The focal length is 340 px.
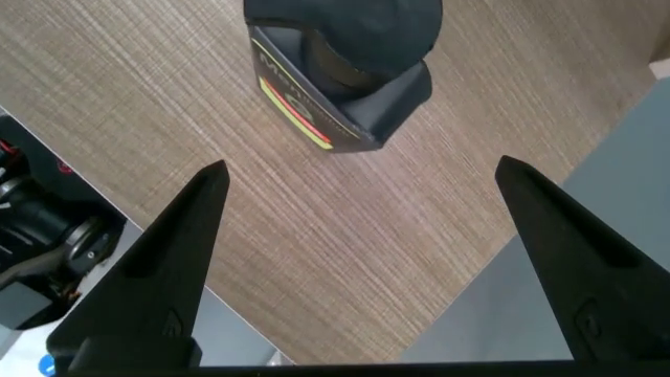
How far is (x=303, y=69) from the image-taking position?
0.11 m

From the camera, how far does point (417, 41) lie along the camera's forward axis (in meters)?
0.08

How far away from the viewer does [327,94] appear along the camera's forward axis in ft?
0.37

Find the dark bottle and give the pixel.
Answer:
(340, 64)
